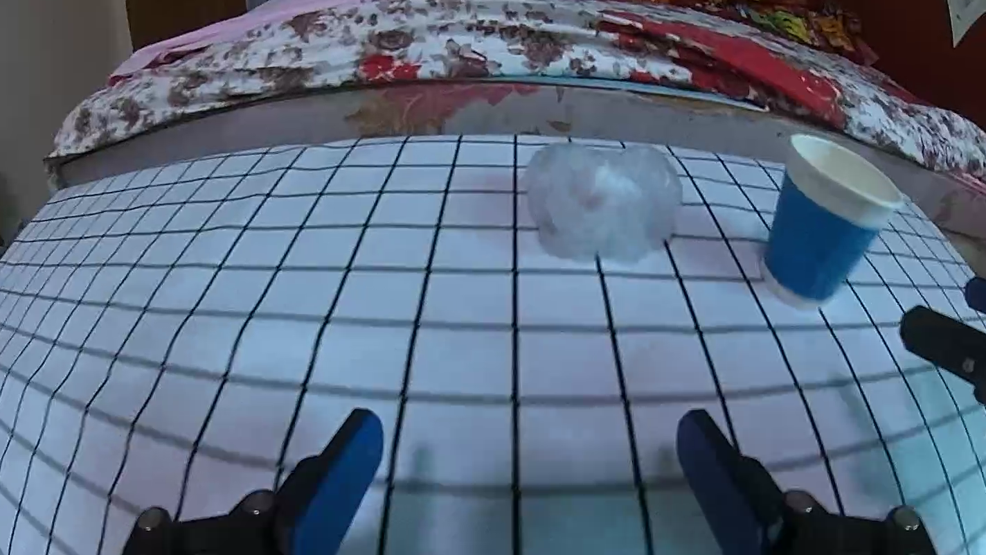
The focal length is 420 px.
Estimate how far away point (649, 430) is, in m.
0.16
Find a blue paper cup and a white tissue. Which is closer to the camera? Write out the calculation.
Blue paper cup: at (836, 199), depth ~ 16.0 cm
White tissue: at (598, 202), depth ~ 20.8 cm
Comparison: 16.0 < 20.8
Answer: blue paper cup
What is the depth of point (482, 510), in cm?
13.4
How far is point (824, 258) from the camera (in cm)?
18.3
